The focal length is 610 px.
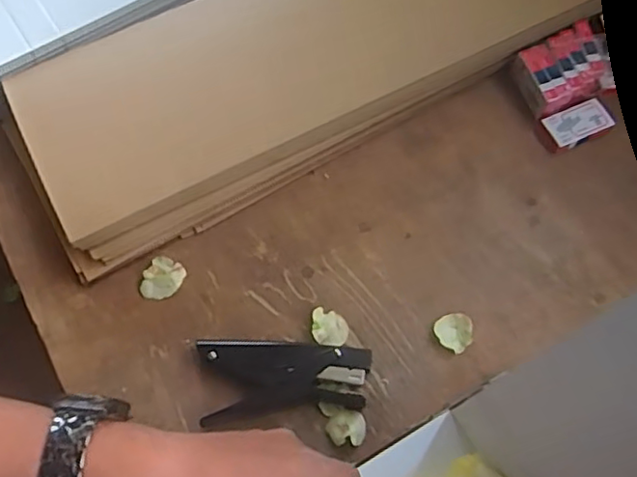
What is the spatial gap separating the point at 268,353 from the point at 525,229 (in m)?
0.280

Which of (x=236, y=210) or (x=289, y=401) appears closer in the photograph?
(x=289, y=401)

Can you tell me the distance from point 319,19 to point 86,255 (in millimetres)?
333

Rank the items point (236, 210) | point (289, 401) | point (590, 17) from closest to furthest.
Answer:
point (289, 401)
point (236, 210)
point (590, 17)

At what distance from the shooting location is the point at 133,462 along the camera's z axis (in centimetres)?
30.2

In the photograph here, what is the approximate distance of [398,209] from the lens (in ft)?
2.014

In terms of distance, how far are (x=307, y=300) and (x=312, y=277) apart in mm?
24

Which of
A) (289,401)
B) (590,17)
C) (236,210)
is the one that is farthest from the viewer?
(590,17)

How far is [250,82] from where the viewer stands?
0.621 meters

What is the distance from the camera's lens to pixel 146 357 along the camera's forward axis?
555 millimetres

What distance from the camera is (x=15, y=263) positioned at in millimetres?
591

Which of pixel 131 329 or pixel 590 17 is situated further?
pixel 590 17

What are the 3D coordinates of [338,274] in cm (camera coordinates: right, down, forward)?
(1.9, 3.5, 58.5)

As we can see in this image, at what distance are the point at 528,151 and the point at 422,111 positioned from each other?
119mm

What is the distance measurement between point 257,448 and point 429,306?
27.5 centimetres

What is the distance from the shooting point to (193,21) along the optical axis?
651 mm

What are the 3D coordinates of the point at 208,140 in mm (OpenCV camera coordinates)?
(-106, -95, 592)

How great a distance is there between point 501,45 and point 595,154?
0.149 meters

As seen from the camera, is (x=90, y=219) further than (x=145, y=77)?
No

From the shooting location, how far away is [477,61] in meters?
0.634

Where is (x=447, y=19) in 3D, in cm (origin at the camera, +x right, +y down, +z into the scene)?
(13.3, -22.6, 63.2)

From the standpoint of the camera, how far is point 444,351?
553 millimetres

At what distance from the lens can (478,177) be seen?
0.627 metres
